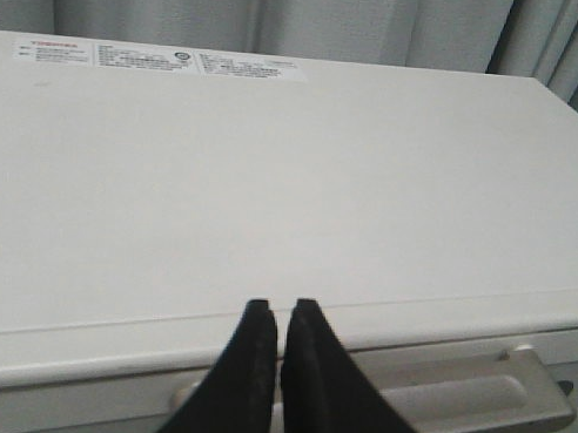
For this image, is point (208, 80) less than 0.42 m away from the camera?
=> yes
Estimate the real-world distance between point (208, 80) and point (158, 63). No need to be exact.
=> 0.03 m
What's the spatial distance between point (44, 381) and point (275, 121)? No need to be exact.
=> 0.16 m
